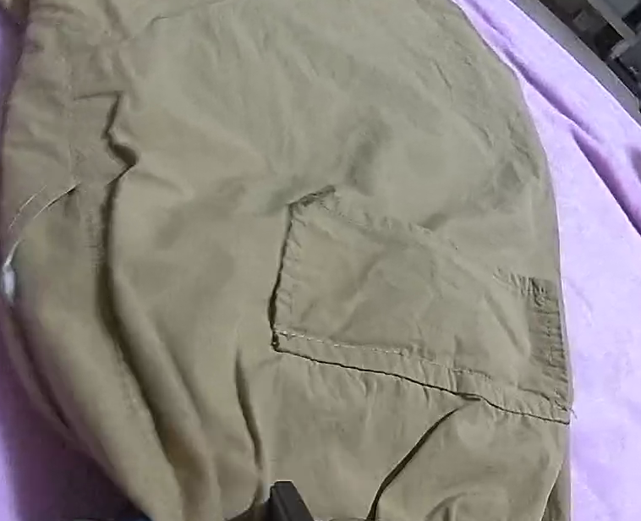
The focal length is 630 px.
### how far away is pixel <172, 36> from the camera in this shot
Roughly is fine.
Roughly 0.23 m.

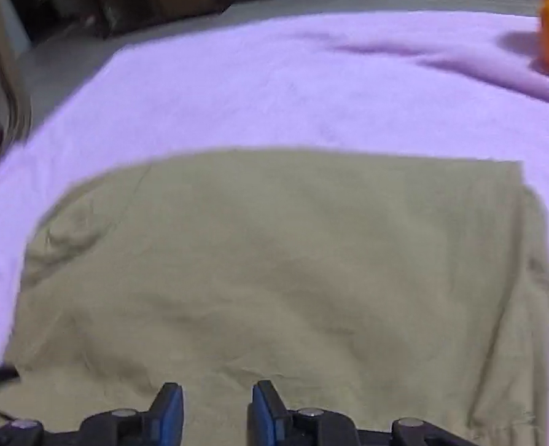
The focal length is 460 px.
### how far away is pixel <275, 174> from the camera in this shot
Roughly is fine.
Roughly 0.24 m.

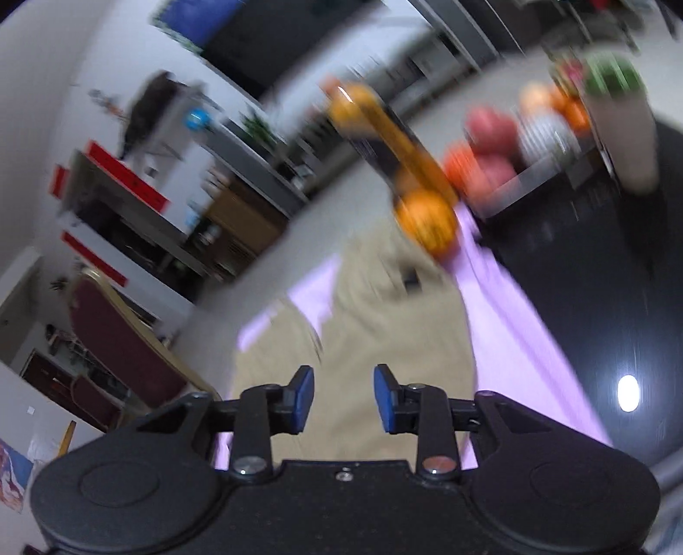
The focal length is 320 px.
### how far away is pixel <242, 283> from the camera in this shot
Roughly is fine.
Roughly 2.68 m.

